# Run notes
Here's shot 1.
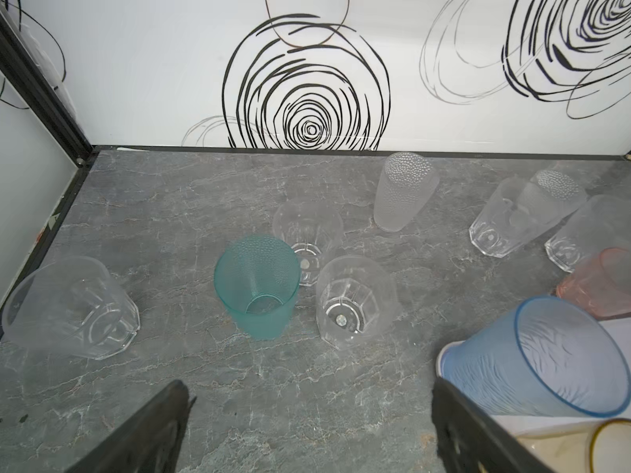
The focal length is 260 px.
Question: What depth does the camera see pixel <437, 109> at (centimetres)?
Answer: About 52 cm

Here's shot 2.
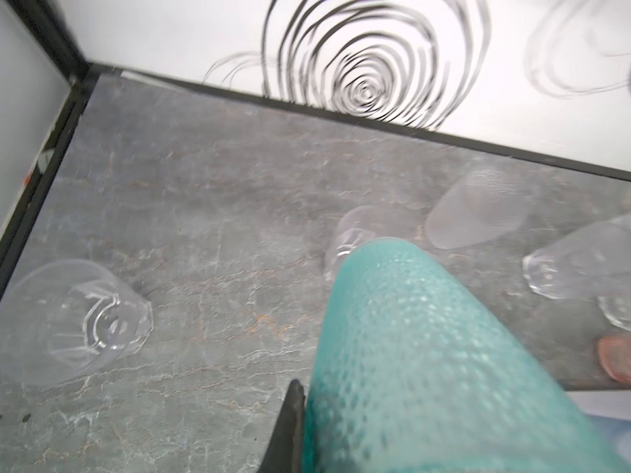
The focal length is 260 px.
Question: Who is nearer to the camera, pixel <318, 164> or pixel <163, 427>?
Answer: Pixel <163, 427>

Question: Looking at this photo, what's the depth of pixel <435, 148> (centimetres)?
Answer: About 44 cm

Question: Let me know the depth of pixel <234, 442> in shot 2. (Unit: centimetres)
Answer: About 26 cm

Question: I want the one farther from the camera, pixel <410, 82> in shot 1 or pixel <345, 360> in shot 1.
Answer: Pixel <410, 82> in shot 1

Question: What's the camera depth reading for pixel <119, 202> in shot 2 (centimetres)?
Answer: About 31 cm

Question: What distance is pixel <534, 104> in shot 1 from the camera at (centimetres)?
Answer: About 53 cm

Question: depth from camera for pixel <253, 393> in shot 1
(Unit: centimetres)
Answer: About 29 cm

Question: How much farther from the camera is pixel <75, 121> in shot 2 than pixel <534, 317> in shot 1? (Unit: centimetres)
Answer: 9 cm

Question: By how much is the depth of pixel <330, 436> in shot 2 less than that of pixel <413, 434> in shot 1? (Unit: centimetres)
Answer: 22 cm

